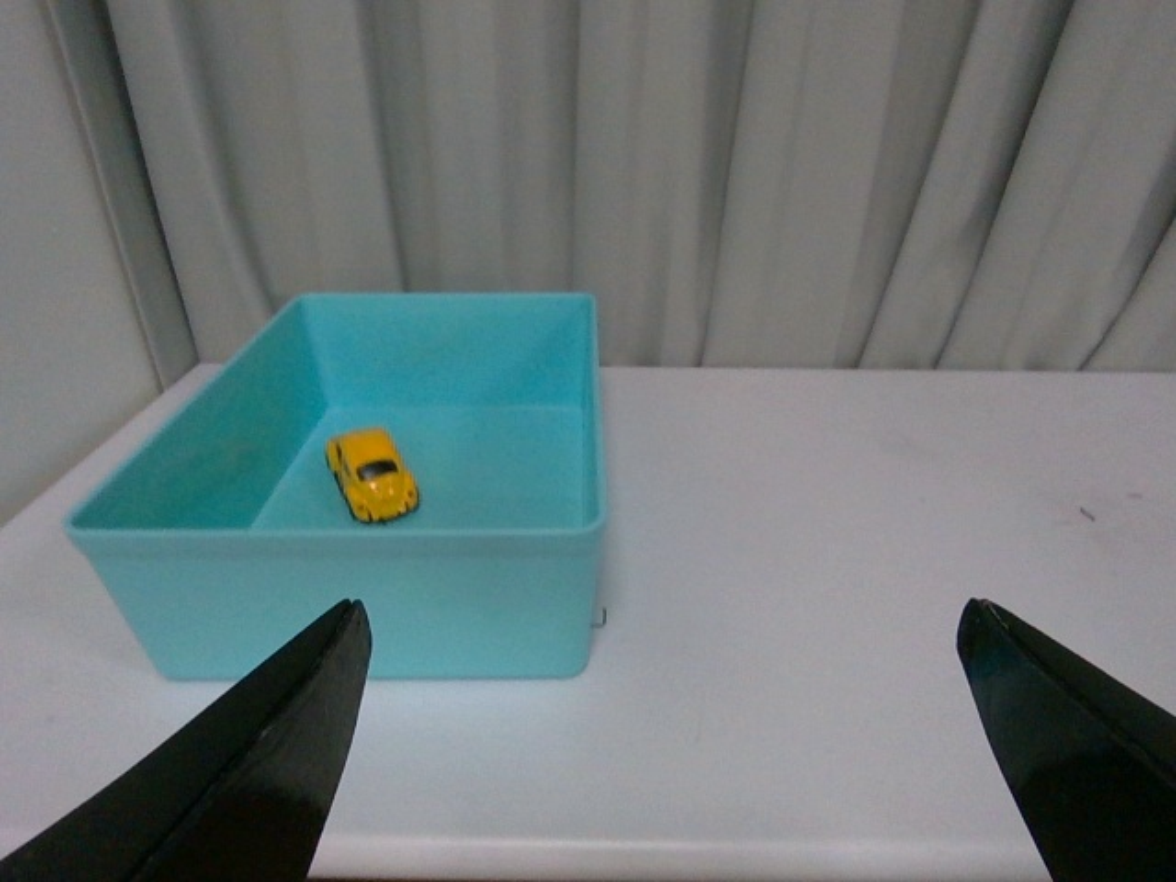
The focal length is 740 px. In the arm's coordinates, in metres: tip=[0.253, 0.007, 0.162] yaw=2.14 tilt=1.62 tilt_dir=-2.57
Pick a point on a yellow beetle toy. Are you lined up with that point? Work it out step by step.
Yellow beetle toy: at (370, 474)
Spot straight below the gripper: below the picture
Offset right in the picture ≈ -0.149 m
Offset up in the picture ≈ 0.341 m
Picture right, in the arm's axes = (cos(yaw), sin(yaw)) = (cos(2.14), sin(2.14)) = (-0.539, 0.842)
Picture up, in the arm's axes = (-sin(yaw), cos(yaw)) = (-0.842, -0.539)
Move = offset right × picture right + offset up × picture up = -0.149 × (-0.539, 0.842) + 0.341 × (-0.842, -0.539) = (-0.207, -0.309) m
New position = tip + move = (0.253, 0.007) + (-0.207, -0.309) = (0.046, -0.302) m
Distance to move = √((-0.207)² + (-0.309)²) = 0.372 m
Lined up (within 0.02 m)? 0.372 ≥ 0.02, so no
